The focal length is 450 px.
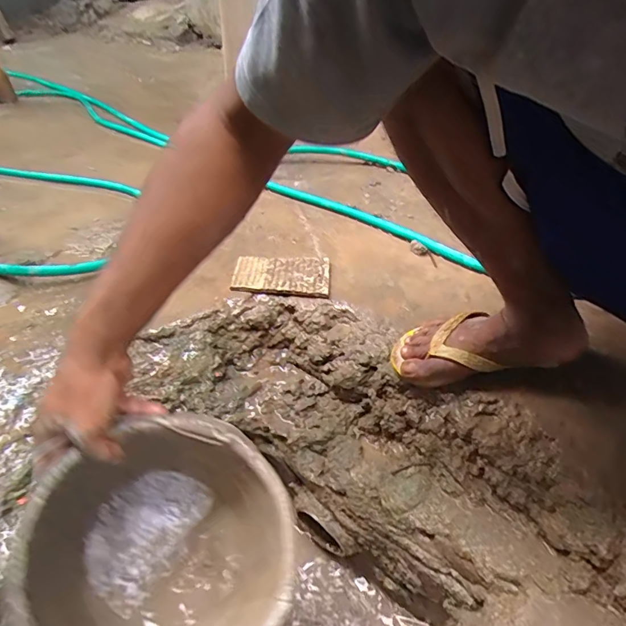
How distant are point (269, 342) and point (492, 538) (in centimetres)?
40.7

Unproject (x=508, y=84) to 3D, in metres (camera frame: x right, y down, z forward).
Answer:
(0.106, -0.124, 0.244)

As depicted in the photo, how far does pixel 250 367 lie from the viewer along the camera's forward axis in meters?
0.71

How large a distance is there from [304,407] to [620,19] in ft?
1.85

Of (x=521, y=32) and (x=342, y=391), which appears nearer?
(x=521, y=32)

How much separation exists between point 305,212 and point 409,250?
0.794ft

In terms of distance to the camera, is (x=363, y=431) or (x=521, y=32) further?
(x=363, y=431)

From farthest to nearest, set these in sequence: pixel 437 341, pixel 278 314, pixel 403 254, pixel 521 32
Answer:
1. pixel 403 254
2. pixel 278 314
3. pixel 437 341
4. pixel 521 32

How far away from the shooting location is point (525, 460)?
1.632ft

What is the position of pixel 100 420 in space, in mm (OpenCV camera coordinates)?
(-181, 92, 382)

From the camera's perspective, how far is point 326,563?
689 mm

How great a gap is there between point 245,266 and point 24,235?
43.8 cm

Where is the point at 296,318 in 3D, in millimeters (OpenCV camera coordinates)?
(-26, 9, 711)

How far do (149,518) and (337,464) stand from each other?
0.24 metres

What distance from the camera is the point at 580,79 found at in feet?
0.71

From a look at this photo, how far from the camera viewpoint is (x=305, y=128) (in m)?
0.32

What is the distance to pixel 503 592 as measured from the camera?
46.7cm

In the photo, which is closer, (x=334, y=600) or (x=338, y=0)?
(x=338, y=0)

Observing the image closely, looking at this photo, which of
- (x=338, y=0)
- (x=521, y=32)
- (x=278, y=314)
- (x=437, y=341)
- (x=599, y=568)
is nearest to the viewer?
(x=521, y=32)

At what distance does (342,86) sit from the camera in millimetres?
280

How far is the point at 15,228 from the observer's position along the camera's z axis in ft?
2.81

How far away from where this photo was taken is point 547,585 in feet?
1.47

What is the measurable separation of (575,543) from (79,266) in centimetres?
77.4
